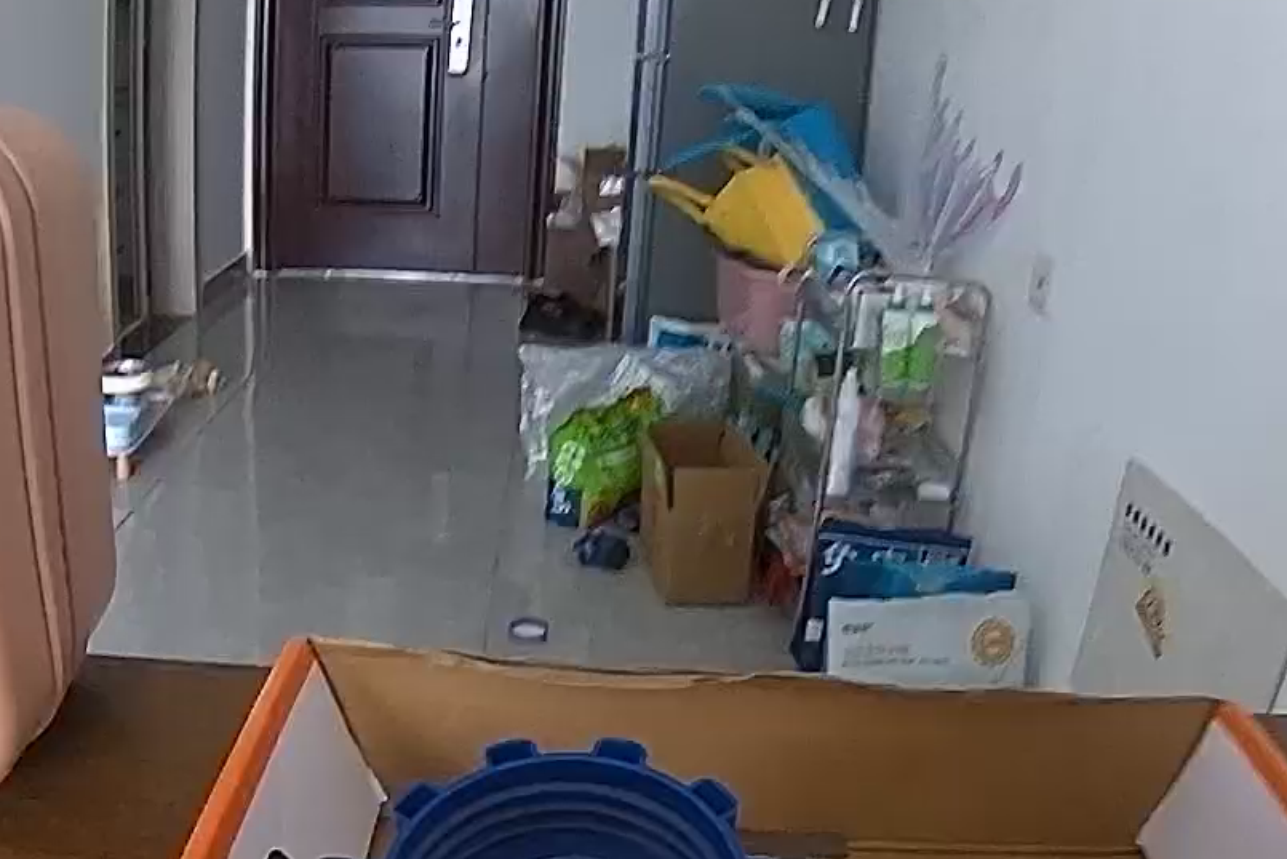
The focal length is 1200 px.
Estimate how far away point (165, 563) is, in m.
2.283
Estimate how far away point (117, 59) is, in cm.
304.7
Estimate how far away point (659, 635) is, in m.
2.128
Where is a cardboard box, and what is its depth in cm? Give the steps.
Pixel: (704, 477)
Edges: (641, 511), (760, 516)
Size in pixels = √((760 - 641)² + (516 - 511)²) = 119 px
True size ≈ 22.2 cm
Depth = focal length × true size / size in pixels = 1200 × 22.2 / 119 = 223.9 cm
